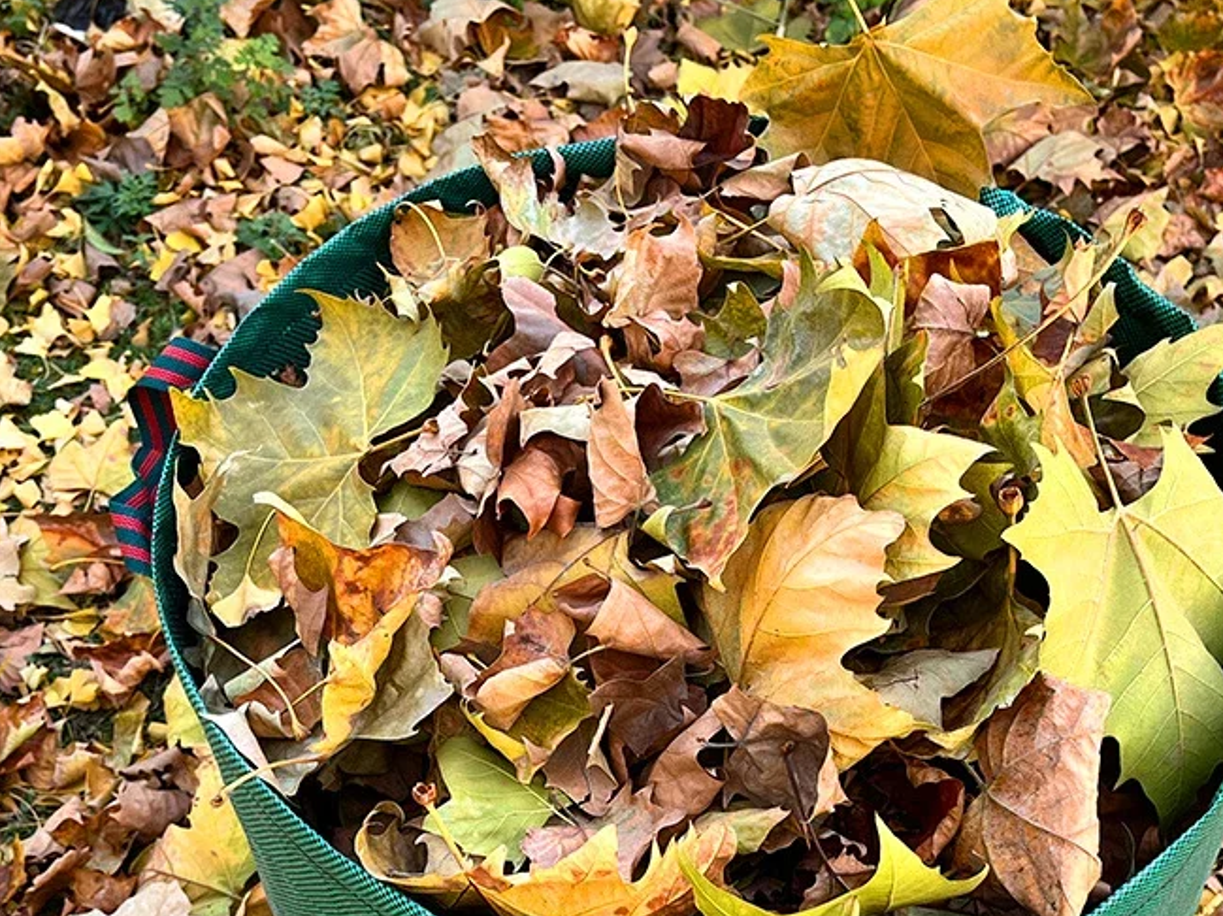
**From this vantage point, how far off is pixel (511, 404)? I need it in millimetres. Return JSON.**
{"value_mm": 1238}

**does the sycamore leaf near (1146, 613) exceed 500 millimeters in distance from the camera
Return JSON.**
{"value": true}

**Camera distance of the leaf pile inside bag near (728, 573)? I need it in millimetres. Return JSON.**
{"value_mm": 1180}

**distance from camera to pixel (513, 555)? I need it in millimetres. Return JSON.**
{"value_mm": 1241}

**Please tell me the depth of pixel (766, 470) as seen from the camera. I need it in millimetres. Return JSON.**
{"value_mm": 1165}

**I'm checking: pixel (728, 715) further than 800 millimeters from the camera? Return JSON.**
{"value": true}

